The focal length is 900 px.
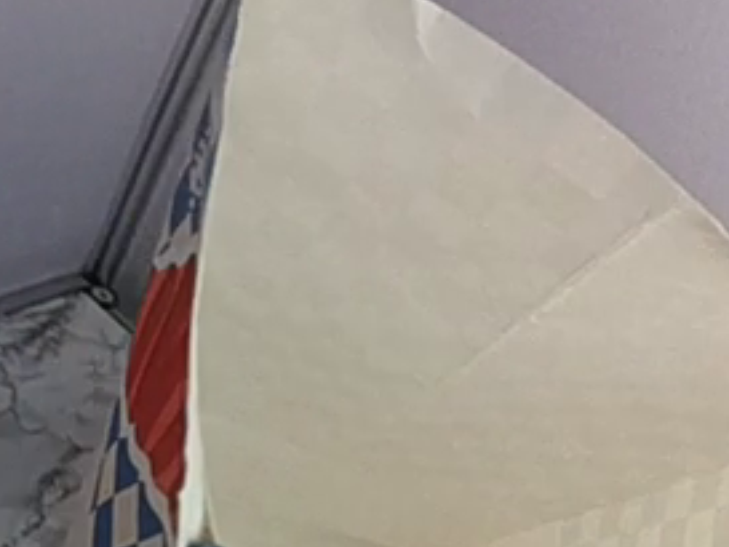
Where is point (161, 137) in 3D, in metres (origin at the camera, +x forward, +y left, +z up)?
(0.969, 0.220, 0.152)

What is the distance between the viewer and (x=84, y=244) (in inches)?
39.53

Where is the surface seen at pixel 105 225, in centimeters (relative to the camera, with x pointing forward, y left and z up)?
(101.3, 29.8, 5.8)

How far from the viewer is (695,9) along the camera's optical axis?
0.717 m

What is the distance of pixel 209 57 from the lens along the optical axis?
3.019ft

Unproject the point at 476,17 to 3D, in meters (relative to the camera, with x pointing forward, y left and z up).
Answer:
(0.806, -0.107, 0.234)

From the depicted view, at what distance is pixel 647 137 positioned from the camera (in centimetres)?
76.1

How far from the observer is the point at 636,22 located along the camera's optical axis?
29.18 inches

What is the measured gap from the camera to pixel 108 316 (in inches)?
37.95

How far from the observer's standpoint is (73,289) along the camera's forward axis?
0.974 metres

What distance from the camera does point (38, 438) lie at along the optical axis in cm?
76.4

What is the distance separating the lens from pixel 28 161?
0.823 m
